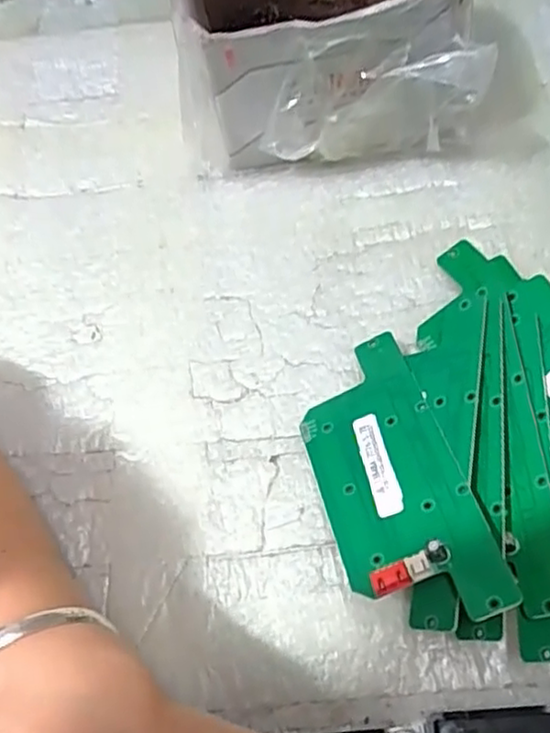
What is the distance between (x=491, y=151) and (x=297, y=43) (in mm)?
119

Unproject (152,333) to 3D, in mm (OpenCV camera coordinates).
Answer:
(-57, -15, 328)

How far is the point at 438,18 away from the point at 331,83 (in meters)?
0.053

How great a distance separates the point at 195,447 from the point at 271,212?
0.133 m

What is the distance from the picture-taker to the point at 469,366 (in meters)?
0.274

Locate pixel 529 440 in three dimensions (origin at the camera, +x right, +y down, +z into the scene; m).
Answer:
(0.099, 0.029, 0.258)

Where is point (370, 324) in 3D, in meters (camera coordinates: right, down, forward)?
(0.046, -0.019, 0.324)

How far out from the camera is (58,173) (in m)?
0.373

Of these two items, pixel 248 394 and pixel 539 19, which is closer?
pixel 248 394

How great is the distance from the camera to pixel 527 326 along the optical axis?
280 millimetres

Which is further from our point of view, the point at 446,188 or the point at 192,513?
the point at 446,188

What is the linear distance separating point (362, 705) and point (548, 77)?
0.340 m

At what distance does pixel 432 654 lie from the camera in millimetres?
253

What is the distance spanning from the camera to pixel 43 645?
191 mm

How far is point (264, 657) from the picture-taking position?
0.845 feet

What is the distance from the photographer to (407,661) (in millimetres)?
253

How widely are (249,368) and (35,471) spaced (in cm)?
10.6

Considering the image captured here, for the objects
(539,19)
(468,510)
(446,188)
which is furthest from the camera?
(539,19)

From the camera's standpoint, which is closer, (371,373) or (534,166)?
(371,373)

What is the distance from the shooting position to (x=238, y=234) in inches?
13.88

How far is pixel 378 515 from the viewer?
0.840 ft

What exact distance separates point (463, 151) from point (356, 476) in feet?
0.627

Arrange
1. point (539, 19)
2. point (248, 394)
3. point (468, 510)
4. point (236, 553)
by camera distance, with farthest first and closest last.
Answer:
1. point (539, 19)
2. point (248, 394)
3. point (236, 553)
4. point (468, 510)
